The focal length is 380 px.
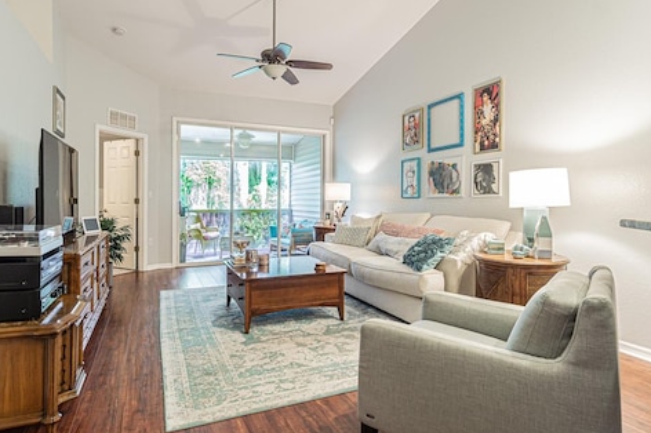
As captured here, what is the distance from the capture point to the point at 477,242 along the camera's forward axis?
10.9 feet

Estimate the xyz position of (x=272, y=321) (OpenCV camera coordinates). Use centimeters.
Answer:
(-46, 90, 327)

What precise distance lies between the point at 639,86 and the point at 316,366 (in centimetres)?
293

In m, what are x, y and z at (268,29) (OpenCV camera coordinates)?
(-0.69, -2.27, 4.46)

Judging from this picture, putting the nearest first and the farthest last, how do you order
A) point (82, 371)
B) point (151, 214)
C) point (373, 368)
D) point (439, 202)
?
point (373, 368) < point (82, 371) < point (439, 202) < point (151, 214)

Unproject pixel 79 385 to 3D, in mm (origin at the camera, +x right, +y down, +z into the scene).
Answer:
(-1327, 905, 2060)

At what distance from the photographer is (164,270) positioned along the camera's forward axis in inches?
220

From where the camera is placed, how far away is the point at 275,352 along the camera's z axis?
8.73 feet

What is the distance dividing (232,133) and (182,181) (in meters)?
1.14

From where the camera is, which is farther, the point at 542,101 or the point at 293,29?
the point at 293,29

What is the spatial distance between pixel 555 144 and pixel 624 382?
1.85 m

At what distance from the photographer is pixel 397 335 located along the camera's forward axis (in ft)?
4.86

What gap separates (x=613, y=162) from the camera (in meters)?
2.77

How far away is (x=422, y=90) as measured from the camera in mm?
4665

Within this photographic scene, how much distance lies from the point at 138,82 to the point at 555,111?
5267mm

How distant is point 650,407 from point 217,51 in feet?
17.4

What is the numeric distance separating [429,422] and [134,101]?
5.55 metres

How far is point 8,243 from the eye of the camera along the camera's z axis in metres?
1.70

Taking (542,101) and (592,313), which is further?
(542,101)

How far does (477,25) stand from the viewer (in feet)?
12.6

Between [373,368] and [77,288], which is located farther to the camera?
[77,288]

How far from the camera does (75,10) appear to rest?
12.7ft

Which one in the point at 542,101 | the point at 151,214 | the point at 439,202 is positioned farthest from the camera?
the point at 151,214
